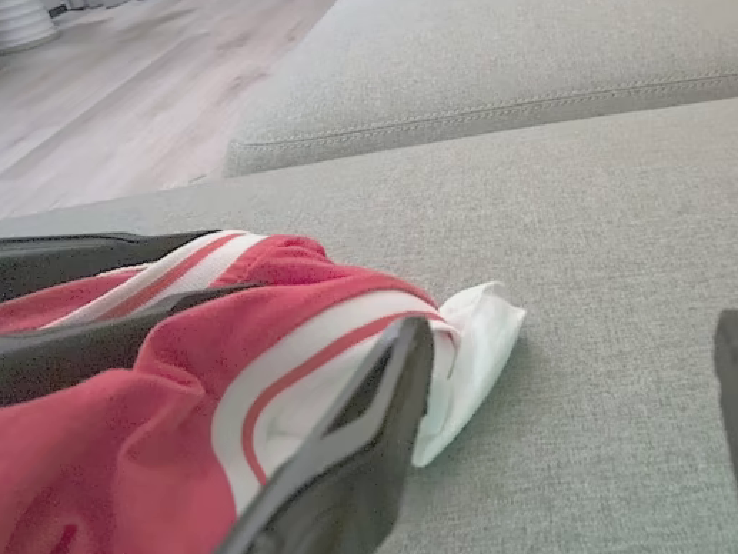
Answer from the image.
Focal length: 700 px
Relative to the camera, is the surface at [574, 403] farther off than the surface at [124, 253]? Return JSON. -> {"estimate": false}
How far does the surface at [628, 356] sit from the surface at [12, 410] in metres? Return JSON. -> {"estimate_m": 0.159}
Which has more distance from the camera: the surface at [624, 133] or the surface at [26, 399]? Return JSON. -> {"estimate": "surface at [624, 133]"}
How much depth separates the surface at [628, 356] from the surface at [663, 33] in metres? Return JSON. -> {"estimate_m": 0.347}
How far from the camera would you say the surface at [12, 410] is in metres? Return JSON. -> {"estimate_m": 0.172}
